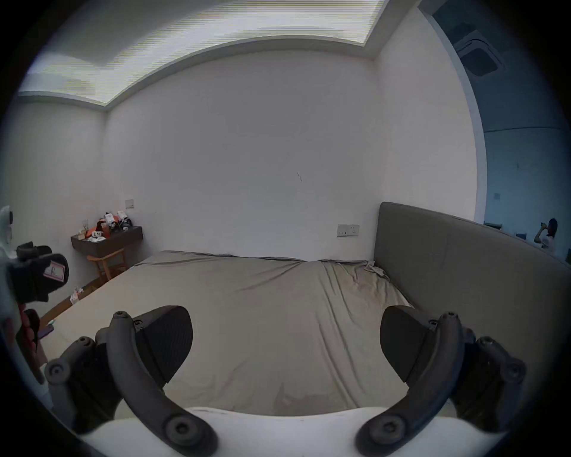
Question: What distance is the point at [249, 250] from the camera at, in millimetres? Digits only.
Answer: 1360

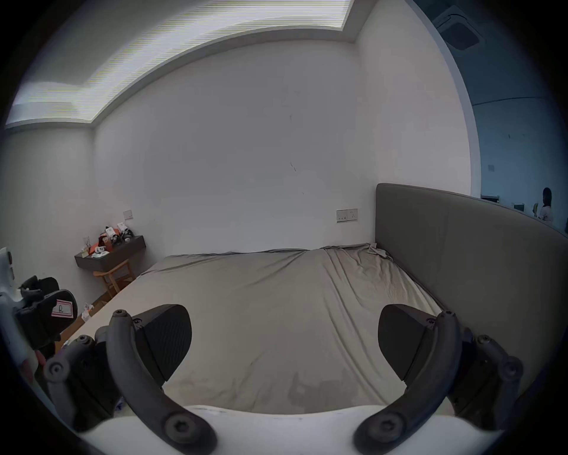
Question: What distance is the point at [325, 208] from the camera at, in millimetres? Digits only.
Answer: 1267

